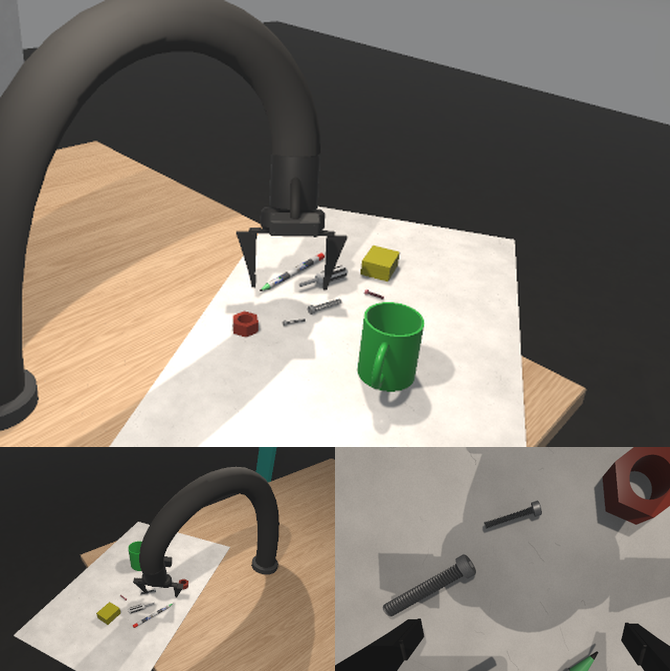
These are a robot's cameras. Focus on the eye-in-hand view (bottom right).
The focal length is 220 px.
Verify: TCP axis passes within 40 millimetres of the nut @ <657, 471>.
No.
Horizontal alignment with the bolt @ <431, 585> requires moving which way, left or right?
Left.
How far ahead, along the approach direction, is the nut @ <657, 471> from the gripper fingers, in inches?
1.4 inches.
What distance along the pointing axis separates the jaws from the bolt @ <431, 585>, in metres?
0.017 metres.
